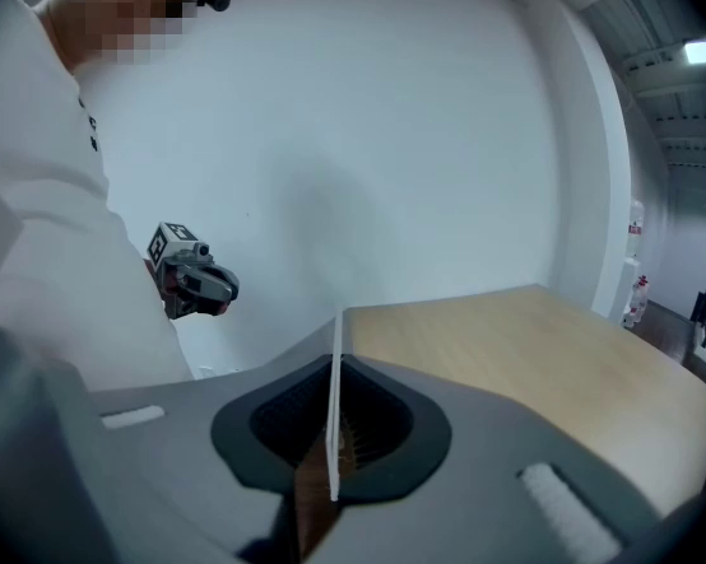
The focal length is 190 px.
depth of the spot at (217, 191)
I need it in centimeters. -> It's 53.3 centimeters away.
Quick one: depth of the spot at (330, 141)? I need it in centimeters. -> Close to 51.6 centimeters.
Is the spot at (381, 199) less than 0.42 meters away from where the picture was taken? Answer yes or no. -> no
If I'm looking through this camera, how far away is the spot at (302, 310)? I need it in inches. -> Its depth is about 28.2 inches.
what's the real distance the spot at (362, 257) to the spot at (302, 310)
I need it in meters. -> They're about 0.300 meters apart.
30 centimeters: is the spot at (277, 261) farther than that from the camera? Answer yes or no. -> yes
